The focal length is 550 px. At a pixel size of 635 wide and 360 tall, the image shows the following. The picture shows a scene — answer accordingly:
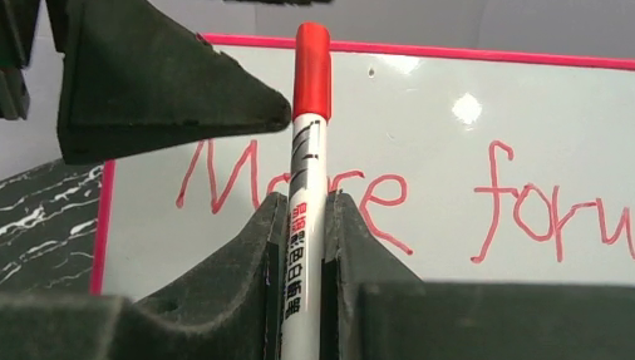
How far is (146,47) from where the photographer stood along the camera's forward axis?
193 millimetres

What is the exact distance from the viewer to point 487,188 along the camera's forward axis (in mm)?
297

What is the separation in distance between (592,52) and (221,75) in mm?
543

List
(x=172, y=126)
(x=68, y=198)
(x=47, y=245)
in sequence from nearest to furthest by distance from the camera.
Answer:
(x=172, y=126), (x=47, y=245), (x=68, y=198)

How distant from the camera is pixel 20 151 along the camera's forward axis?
0.704m

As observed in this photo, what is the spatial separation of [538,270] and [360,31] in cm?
57.2

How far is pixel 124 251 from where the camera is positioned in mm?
294

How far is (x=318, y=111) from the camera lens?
161mm

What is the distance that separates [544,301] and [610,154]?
307 mm

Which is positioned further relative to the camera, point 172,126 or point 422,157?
point 422,157

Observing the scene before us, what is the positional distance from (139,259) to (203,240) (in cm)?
3.5

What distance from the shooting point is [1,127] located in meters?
0.673

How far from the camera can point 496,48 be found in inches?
26.40

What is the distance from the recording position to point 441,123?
0.301 metres

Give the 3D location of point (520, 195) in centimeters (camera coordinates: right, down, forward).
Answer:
(11.2, 0.8, 29.7)

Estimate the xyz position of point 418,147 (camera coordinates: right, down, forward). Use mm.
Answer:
(56, -18, 299)

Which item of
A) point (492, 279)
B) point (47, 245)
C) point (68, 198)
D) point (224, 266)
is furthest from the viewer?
point (68, 198)

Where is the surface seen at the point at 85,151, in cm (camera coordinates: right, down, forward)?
(-7.6, -1.0, 18.2)

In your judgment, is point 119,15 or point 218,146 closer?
point 119,15

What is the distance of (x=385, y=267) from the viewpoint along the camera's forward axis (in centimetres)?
9.2

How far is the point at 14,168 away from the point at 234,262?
71.4 cm

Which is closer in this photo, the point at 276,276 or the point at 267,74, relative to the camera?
the point at 276,276

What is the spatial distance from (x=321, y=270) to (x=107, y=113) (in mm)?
97
